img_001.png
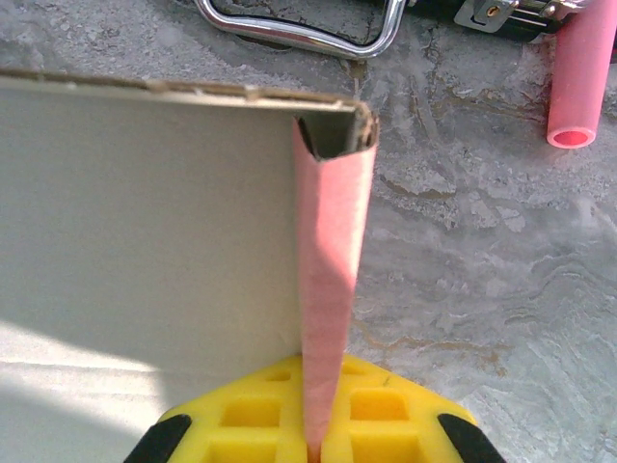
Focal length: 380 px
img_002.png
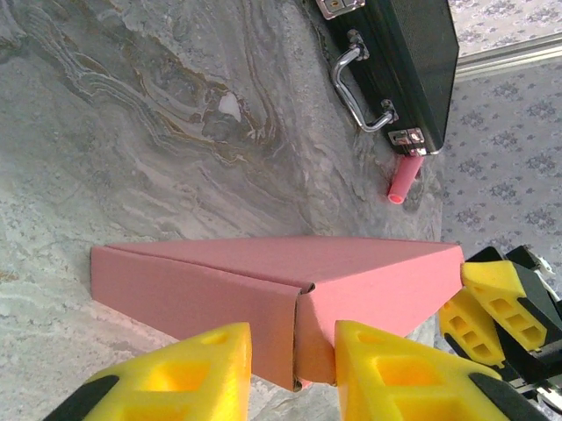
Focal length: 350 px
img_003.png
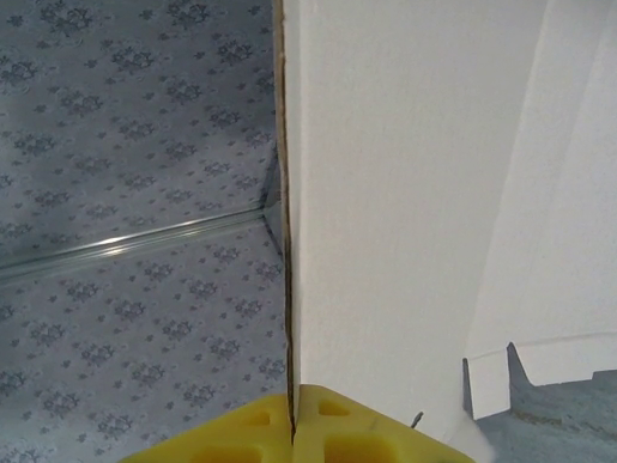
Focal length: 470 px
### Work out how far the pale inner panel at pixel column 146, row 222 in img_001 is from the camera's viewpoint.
84 mm

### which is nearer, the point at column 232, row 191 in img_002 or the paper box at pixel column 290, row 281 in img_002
the paper box at pixel column 290, row 281 in img_002

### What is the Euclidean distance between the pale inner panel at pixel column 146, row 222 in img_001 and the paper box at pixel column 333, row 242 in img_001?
51 mm

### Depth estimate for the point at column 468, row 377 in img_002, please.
61 mm

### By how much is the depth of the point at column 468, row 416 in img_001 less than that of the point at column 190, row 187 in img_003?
737 mm

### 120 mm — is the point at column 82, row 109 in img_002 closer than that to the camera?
no

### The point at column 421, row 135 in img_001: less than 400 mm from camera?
yes

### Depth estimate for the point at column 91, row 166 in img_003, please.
663 mm

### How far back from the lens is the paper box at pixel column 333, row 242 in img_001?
52 mm

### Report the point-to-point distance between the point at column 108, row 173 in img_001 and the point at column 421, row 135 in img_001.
160 mm

